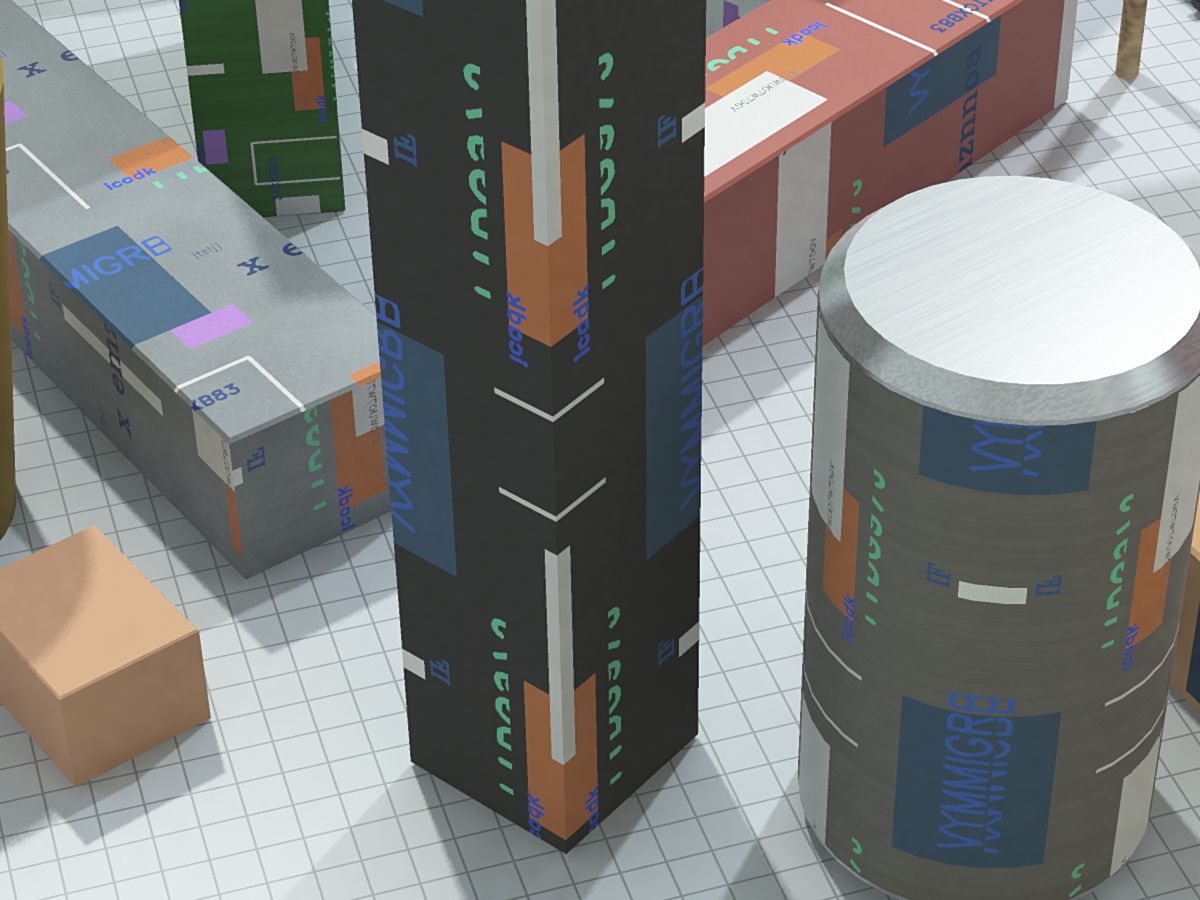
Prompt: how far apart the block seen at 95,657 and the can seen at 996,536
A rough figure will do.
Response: 18 centimetres.

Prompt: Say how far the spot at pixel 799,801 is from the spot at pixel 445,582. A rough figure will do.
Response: 8 centimetres.

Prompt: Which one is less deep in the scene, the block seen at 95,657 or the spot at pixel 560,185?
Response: The spot at pixel 560,185.

